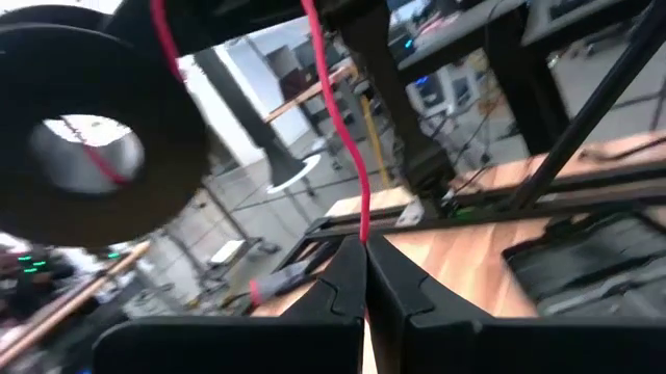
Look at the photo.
Could you tell me how far apart point (x=156, y=312) and point (x=353, y=44) really are? About 113.4 in
what is distance of point (x=578, y=278) to the camera About 13.9 in
From this vantage point, how far off is point (x=272, y=162)? About 85.8 in
Checking: how far is point (x=382, y=247) from my camera right now? About 3.6 in
